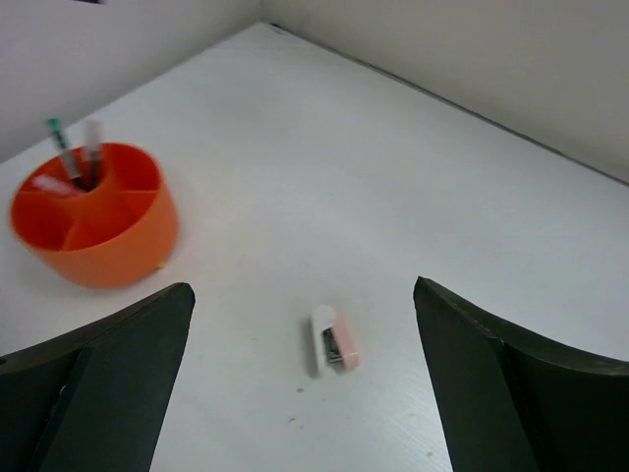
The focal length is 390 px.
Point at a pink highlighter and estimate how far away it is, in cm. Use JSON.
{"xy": [332, 341], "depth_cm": 37.9}
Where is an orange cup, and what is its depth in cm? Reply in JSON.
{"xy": [105, 236], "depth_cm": 38.8}
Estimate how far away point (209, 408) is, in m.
0.361
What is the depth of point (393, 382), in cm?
37.7
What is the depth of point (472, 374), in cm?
9.5
